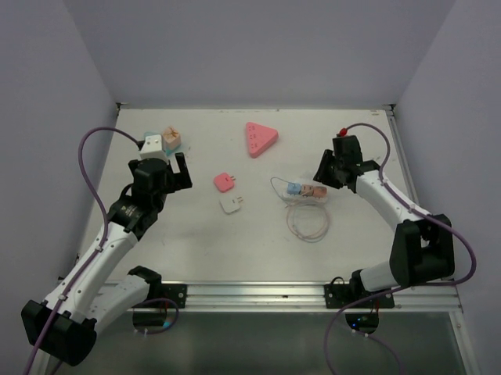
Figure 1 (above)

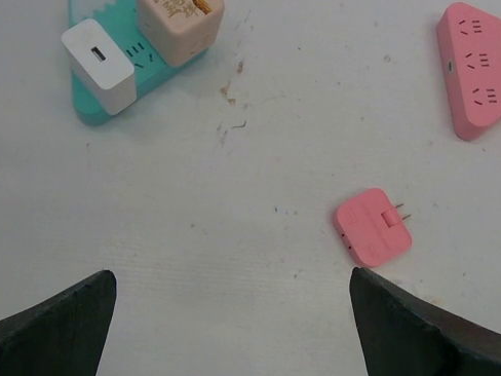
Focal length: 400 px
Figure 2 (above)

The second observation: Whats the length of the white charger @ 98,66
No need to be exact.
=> 7 cm
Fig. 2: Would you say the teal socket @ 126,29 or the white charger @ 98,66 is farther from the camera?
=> the teal socket
